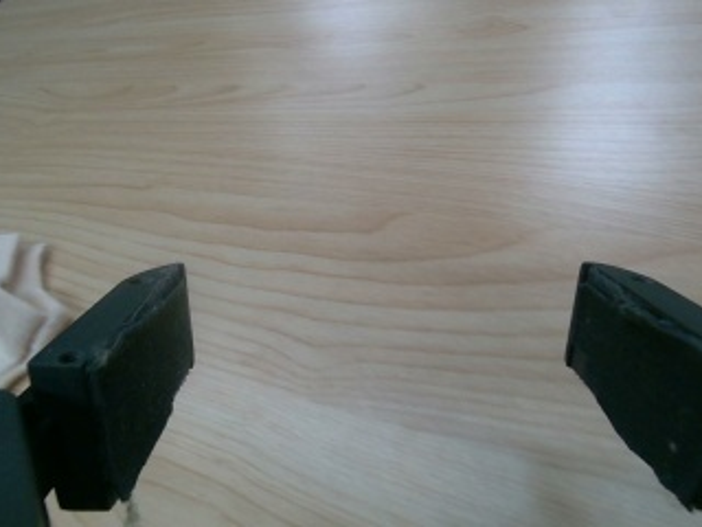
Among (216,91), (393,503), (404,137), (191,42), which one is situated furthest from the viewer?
(191,42)

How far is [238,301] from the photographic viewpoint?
0.182 meters

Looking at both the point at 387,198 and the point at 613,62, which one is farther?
the point at 613,62

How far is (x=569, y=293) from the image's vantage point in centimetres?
15.7

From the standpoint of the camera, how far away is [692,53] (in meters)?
0.228

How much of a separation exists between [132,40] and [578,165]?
36.7 centimetres

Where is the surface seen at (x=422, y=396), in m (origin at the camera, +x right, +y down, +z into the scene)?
(0.021, 0.040, 0.144)

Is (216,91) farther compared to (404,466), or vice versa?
(216,91)

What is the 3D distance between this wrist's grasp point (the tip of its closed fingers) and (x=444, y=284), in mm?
62

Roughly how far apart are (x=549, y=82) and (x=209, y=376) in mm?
207

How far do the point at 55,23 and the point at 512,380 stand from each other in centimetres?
55.0

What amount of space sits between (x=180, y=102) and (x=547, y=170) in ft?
0.739

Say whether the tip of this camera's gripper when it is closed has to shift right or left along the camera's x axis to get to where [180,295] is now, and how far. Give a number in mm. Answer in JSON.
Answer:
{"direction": "left", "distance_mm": 39}

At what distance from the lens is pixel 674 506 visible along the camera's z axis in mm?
115

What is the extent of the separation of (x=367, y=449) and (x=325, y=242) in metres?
0.085

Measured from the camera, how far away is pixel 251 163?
240mm

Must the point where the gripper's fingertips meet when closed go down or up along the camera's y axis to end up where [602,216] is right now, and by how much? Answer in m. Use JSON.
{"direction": "up", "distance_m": 0.024}

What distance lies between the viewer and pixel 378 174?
21.5cm

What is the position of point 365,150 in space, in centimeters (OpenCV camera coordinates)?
(0.7, -5.4, 22.9)

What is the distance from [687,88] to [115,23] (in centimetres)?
45.0

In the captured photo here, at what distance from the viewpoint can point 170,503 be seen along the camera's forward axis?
0.137m

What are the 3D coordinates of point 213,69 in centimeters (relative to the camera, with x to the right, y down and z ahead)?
(-9.4, -13.3, 32.3)

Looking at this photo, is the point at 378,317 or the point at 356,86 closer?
the point at 378,317

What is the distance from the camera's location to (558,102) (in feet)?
0.733

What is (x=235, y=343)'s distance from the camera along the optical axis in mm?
170

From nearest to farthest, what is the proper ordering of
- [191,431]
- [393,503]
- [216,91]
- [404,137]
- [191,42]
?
[393,503], [191,431], [404,137], [216,91], [191,42]

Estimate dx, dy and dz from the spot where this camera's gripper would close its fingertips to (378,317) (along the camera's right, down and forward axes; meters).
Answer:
(0.003, 0.012, 0.053)
